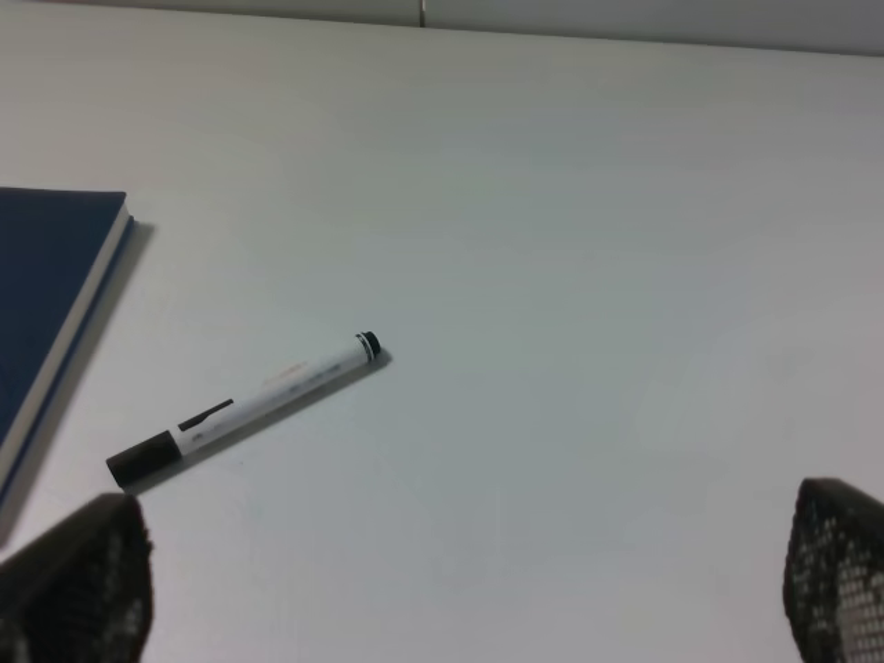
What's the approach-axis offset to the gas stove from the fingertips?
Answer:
I'd need a view that shows the gas stove, and this one doesn't.
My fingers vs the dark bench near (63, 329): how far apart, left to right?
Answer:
I can't answer that: there isn't a dark bench in the photo.
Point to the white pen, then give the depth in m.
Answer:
(250, 406), 0.413 m
